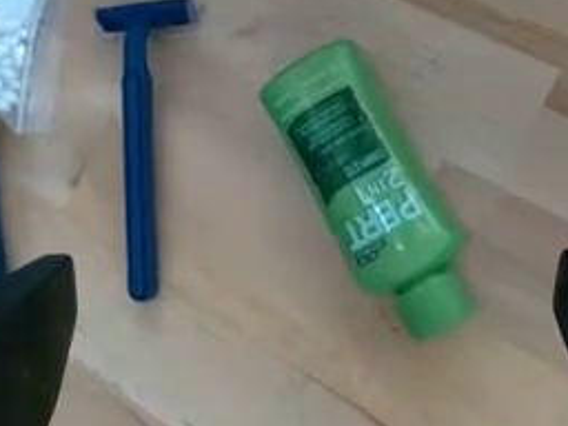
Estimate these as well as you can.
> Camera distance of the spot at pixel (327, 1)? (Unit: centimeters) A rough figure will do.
26 centimeters
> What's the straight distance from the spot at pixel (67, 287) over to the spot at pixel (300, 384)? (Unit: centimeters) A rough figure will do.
17 centimeters
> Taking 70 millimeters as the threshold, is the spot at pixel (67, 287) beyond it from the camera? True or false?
True
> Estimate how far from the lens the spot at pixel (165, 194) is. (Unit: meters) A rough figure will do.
0.28 meters
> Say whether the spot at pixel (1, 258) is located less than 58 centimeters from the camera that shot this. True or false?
True
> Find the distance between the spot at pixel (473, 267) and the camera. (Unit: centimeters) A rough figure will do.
24 centimeters
